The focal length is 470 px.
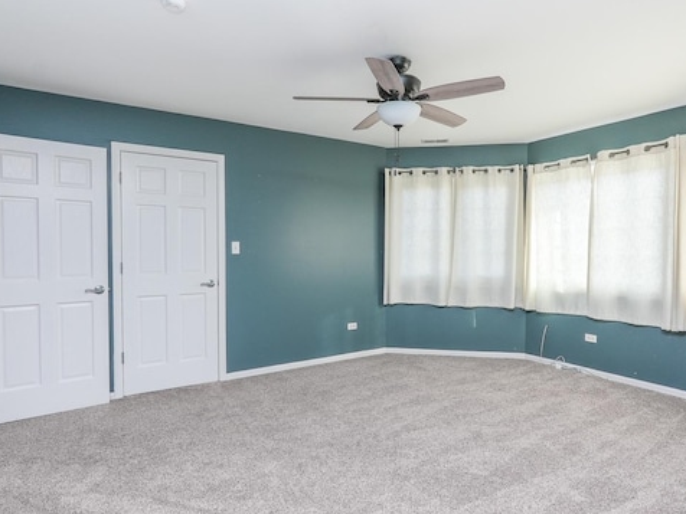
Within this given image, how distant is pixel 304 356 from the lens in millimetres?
5045

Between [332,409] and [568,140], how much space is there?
11.6 feet

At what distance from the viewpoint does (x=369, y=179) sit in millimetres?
5453

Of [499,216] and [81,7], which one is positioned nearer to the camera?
[81,7]

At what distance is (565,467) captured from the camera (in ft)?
8.44

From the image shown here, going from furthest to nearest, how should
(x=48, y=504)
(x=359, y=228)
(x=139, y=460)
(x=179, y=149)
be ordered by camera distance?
(x=359, y=228) → (x=179, y=149) → (x=139, y=460) → (x=48, y=504)

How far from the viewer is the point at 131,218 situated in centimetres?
414

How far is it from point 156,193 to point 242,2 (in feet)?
7.52

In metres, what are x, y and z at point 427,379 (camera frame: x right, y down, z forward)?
(0.81, 1.17, 4.42)

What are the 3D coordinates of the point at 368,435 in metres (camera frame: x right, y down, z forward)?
(0.18, 1.19, 3.13)

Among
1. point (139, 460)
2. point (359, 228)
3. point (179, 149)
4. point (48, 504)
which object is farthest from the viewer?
point (359, 228)

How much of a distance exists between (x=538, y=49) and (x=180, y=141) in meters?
3.08

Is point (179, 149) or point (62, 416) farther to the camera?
point (179, 149)

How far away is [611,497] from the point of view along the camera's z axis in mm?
2236

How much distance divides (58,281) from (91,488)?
1.81 meters

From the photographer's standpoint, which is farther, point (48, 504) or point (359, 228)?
point (359, 228)

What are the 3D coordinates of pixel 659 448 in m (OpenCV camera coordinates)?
(1.97, 1.20, 2.76)

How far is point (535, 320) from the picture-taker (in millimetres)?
5027

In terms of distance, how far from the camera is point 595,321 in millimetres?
4395

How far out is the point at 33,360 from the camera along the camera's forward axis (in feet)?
12.2

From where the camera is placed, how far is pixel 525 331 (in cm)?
515

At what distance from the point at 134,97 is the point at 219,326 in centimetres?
209

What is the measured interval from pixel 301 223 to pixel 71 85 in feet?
7.42
